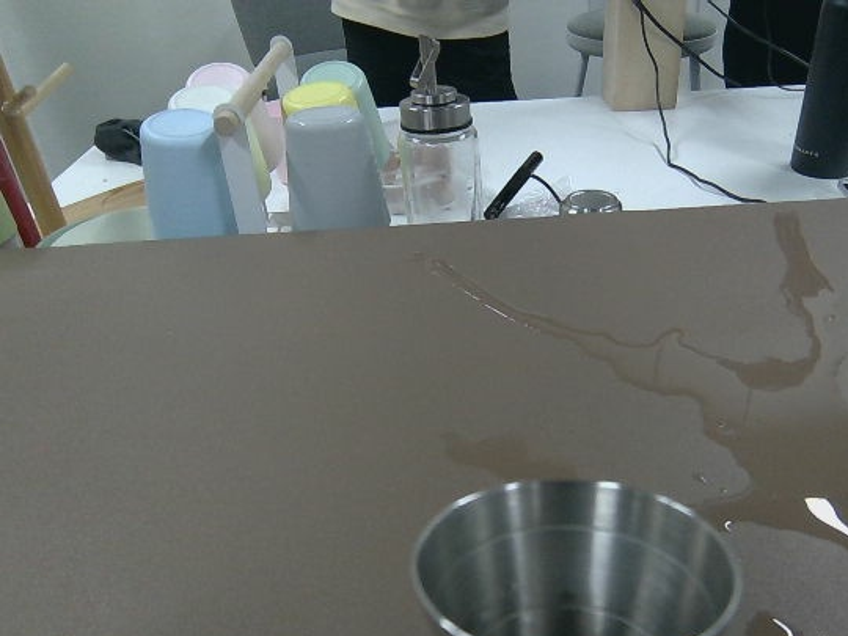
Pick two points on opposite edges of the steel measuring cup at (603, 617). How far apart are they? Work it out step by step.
True size ~ 7.0 cm
Edge pixels: (429, 617), (734, 617)
Size in pixels = 734 - 429 = 305 px
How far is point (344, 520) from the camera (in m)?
0.277
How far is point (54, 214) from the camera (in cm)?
70.9
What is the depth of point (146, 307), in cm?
41.4
